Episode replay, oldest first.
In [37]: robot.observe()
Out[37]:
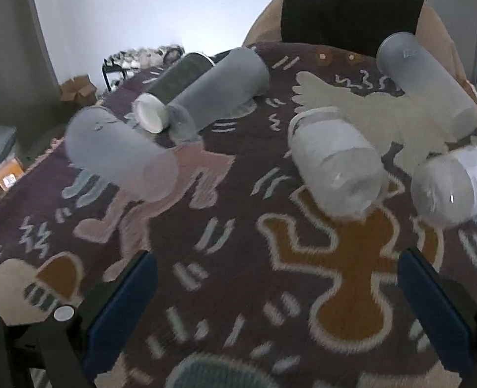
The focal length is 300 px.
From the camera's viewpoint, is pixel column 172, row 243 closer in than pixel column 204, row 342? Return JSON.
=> {"result": false}
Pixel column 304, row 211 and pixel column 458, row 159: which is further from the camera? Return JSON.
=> {"result": "pixel column 304, row 211"}
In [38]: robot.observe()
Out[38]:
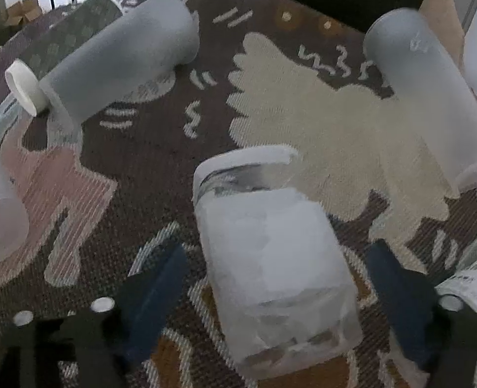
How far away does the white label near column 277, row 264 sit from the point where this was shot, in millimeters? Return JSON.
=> {"result_mm": 118}
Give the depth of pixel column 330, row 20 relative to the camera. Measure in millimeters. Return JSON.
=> {"result_mm": 326}
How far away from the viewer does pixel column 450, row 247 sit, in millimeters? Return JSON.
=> {"result_mm": 187}
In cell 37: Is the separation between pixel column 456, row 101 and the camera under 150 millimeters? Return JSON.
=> {"result": false}
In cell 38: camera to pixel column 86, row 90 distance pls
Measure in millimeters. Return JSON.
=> {"result_mm": 231}
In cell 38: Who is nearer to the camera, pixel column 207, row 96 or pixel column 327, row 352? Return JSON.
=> {"result": "pixel column 327, row 352"}
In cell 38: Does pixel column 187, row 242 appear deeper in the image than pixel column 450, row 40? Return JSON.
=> {"result": false}
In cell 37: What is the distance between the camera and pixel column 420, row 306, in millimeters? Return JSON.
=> {"result_mm": 83}
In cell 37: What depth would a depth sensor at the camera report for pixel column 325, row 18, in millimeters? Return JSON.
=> {"result_mm": 553}
